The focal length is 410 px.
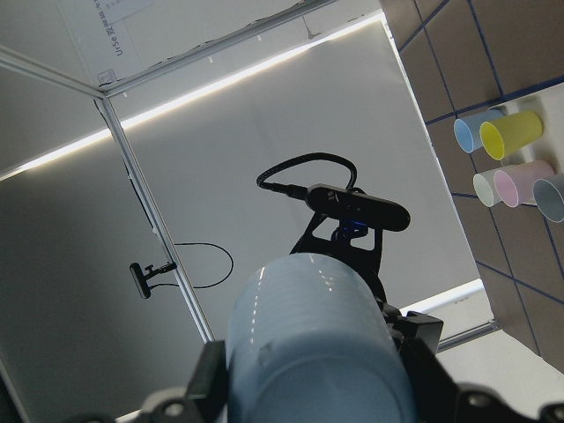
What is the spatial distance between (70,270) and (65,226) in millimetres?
270

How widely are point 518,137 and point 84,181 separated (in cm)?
236.1

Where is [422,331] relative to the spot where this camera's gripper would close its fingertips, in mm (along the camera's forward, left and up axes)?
(86, -71, -14)

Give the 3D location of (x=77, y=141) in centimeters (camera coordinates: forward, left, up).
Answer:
(242.4, 122.4, 41.6)

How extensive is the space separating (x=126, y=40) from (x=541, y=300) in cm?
243.7

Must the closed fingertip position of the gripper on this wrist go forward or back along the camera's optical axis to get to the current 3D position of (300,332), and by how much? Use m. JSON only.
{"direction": "back", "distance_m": 0.033}

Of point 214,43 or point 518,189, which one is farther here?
point 214,43

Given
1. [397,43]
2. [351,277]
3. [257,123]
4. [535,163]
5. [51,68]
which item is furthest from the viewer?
[257,123]

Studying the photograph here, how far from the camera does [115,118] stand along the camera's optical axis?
4.262 feet

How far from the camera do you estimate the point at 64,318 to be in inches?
100.84

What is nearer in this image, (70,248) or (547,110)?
(547,110)

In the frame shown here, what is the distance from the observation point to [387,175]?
244.0 cm

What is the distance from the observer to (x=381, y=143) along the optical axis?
241.8cm

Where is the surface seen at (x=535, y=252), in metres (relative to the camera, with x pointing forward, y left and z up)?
(0.936, -0.576, -0.094)

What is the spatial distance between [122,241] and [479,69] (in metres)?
2.201

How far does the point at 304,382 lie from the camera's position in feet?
0.405

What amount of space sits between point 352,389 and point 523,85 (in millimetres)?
801

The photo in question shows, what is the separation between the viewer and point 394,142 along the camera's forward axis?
2.415 meters

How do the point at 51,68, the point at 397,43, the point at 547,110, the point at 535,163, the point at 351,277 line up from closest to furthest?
1. the point at 351,277
2. the point at 547,110
3. the point at 535,163
4. the point at 51,68
5. the point at 397,43

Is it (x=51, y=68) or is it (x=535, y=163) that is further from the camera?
(x=51, y=68)

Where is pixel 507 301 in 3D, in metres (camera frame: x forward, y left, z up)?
(1.203, -0.657, -0.266)

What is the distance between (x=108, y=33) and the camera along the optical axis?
2.409m

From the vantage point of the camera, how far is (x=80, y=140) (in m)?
2.422

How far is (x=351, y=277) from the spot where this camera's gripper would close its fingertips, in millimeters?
37

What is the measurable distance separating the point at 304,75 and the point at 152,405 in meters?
2.427

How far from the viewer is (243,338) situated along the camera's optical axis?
0.471 feet

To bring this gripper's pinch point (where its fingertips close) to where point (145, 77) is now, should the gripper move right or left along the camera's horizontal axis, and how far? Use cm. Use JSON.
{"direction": "left", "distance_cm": 45.3}
